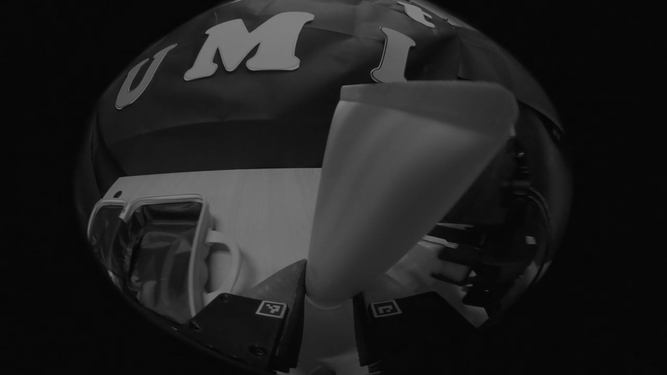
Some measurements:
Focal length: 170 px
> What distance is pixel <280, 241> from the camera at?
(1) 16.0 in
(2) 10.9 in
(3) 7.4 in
(2) 10.9 in
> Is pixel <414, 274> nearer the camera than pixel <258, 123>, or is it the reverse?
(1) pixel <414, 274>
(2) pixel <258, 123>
(1) pixel <414, 274>
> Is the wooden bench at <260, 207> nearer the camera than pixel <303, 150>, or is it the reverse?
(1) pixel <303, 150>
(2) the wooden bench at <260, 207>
(2) the wooden bench at <260, 207>
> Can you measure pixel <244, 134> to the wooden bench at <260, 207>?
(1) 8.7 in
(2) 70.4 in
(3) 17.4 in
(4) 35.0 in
(1) 8.7 in
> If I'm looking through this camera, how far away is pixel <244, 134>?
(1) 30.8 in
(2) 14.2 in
(2) 14.2 in
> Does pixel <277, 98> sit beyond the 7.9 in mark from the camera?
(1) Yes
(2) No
(1) Yes
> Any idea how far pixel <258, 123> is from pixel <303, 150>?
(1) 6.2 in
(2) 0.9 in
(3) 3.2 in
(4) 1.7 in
(1) 6.2 in
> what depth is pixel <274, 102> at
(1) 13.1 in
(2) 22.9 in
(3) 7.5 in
(1) 13.1 in
